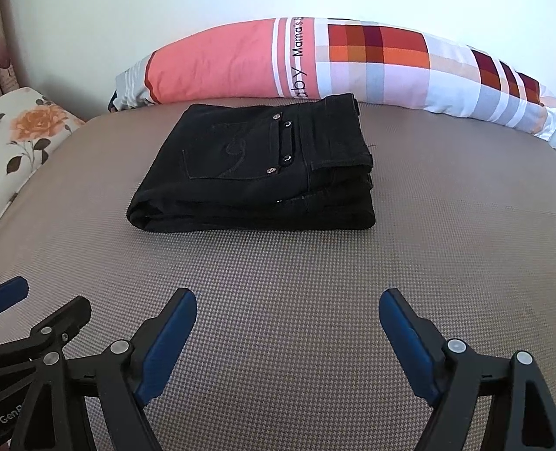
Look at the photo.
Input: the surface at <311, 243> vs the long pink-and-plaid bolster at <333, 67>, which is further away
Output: The long pink-and-plaid bolster at <333, 67>
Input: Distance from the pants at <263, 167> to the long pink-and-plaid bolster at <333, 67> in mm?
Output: Around 241mm
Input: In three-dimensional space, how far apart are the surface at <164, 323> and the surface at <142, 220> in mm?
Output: Around 204mm
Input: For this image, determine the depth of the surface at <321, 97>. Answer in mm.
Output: Around 428mm
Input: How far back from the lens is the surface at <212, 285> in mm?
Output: Around 221mm
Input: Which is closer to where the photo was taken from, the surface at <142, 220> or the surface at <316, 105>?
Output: The surface at <142, 220>
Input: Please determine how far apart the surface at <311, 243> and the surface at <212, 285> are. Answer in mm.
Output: Around 95mm
